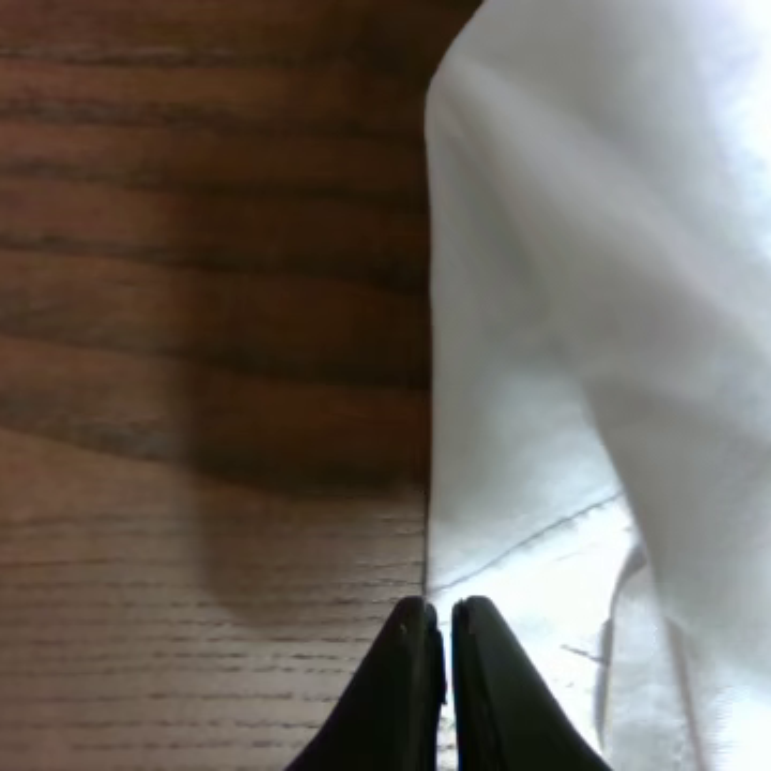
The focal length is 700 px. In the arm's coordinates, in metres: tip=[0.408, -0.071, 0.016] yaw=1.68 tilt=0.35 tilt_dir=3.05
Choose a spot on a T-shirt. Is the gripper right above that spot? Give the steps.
T-shirt: pixel (763, 367)
Where the gripper would land: (430, 566)
Error right in the picture ≈ 0.055 m
Error up in the picture ≈ 0.035 m
Picture right, in the arm's axes = (cos(yaw), sin(yaw)) = (cos(1.68), sin(1.68)) = (-0.109, 0.994)
Picture up, in the arm's axes = (-sin(yaw), cos(yaw)) = (-0.994, -0.109)
Move = error right × picture right + error up × picture up = 0.055 × (-0.109, 0.994) + 0.035 × (-0.994, -0.109) = (-0.041, 0.051) m
Target = tip + move = (0.408, -0.071) + (-0.041, 0.051) = (0.367, -0.020) m
Length of the move = √((-0.041)² + 0.051²) = 0.065 m
Lined up (within 0.02 m)? 0.065 ≥ 0.02, so no
